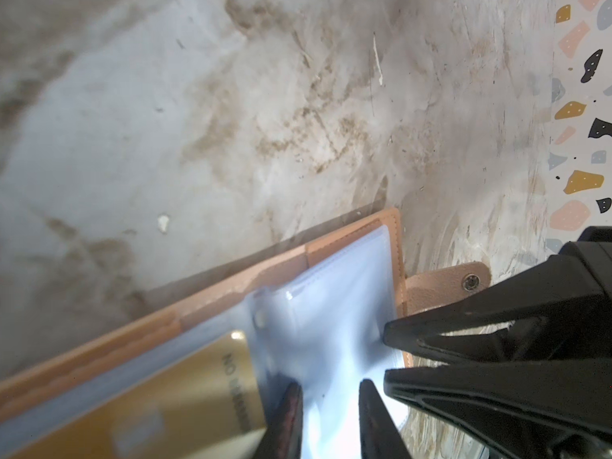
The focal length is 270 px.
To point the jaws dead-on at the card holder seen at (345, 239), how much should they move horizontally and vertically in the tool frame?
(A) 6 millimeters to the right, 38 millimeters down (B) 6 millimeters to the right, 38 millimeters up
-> (B) 6 millimeters to the right, 38 millimeters up
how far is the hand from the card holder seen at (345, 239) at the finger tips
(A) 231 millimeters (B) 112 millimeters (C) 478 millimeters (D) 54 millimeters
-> (D) 54 millimeters
